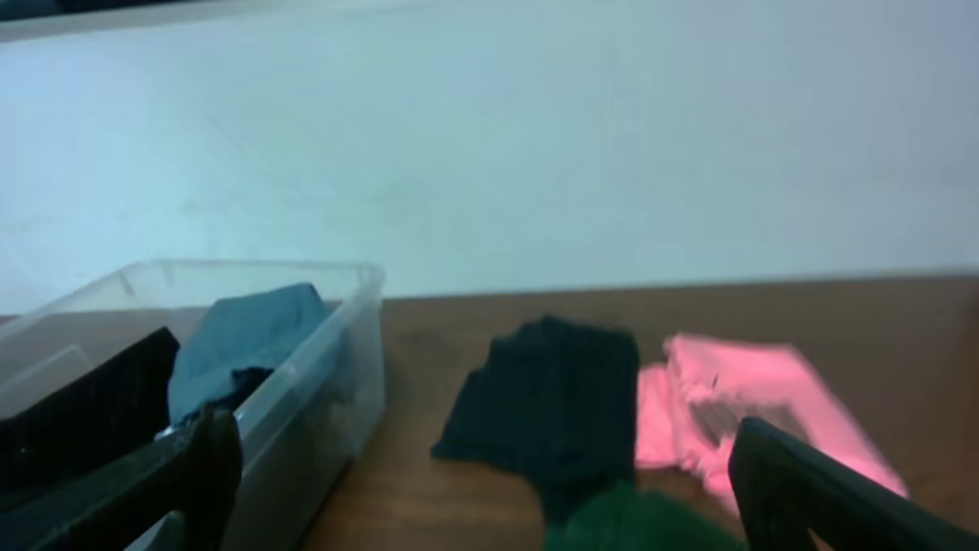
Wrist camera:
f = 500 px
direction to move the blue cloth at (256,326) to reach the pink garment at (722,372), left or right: right
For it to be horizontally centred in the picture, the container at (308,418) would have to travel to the right.
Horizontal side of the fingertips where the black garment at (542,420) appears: right
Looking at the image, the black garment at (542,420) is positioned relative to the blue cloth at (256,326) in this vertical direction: down.
